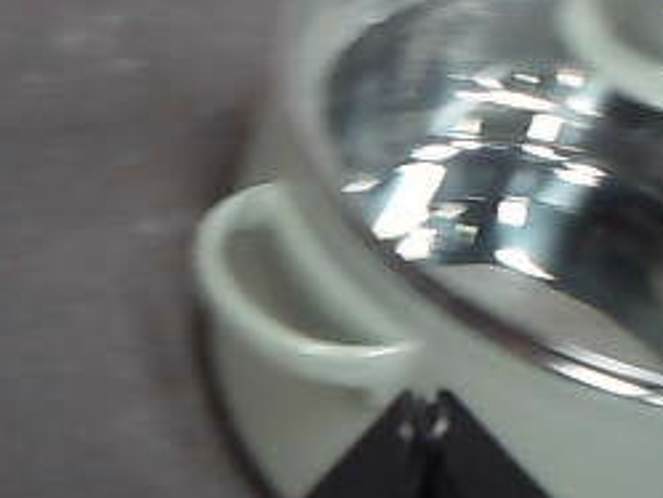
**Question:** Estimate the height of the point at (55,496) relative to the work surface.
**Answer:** 0.000 meters.

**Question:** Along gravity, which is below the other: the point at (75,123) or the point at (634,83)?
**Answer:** The point at (75,123).

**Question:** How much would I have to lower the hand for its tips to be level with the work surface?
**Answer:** 0.248 meters.

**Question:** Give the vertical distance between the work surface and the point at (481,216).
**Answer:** 0.035 meters.

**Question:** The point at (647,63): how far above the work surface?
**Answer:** 0.174 meters.

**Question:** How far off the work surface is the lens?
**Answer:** 0.350 meters.

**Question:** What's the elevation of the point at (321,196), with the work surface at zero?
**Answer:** 0.136 meters.

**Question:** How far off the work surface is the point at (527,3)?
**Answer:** 0.122 meters.

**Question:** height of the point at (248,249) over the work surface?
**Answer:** 0.109 meters.

